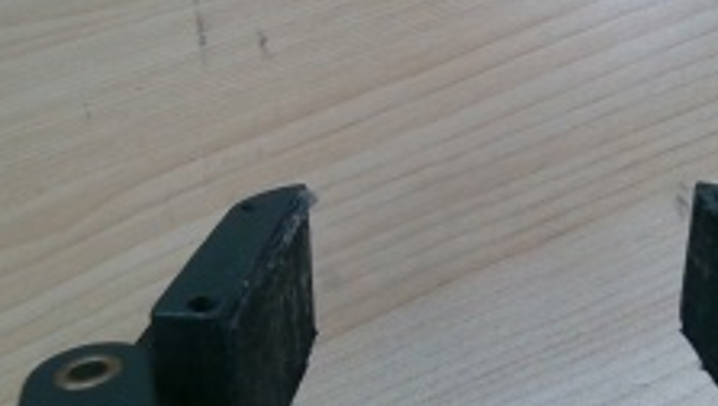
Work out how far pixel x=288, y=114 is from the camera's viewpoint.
Approximately 22.5 centimetres.
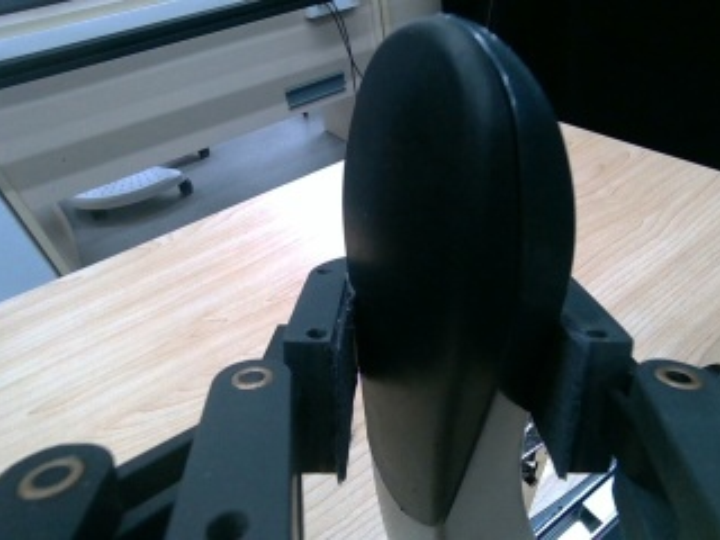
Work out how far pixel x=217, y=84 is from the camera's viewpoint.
Approximately 147.3 centimetres.
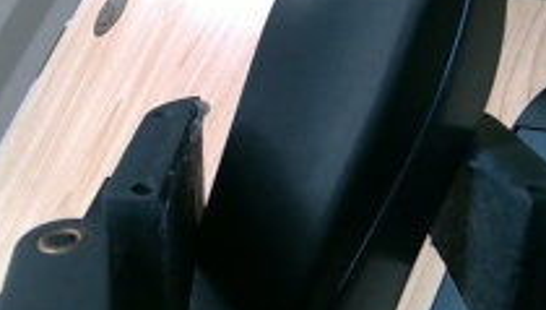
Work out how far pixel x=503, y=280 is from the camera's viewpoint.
Approximately 7.7 centimetres.
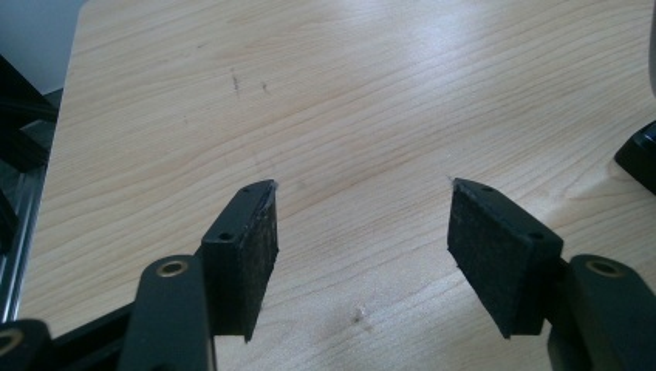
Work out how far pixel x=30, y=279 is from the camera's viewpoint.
Approximately 18.8 centimetres.
